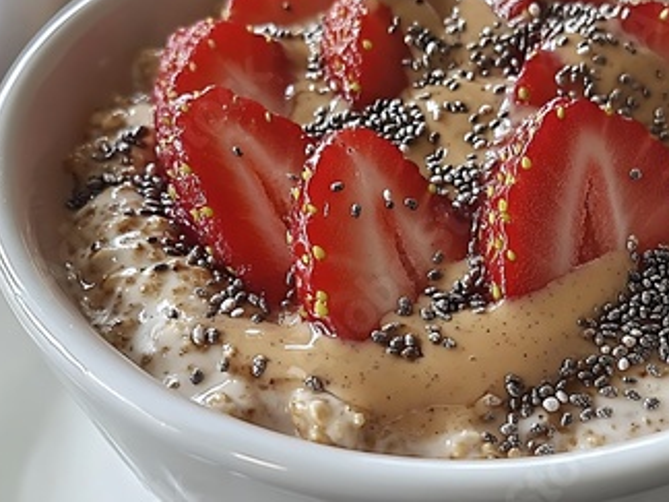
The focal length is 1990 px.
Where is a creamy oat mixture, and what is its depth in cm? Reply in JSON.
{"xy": [504, 346], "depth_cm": 26.2}
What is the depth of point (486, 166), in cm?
28.6
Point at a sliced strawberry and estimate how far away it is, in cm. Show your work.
Position in the image: (238, 182)
Endpoints: (213, 87), (269, 300)
Apparent size = sqrt((269 - 213)**2 + (300 - 87)**2) = 220 px
Actual size ~ 3.1 cm
Distance from the camera = focal length * actual size / apparent size = 1990 * 3.1 / 220 = 28.0 cm
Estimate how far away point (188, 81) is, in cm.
30.0
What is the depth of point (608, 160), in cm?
27.7
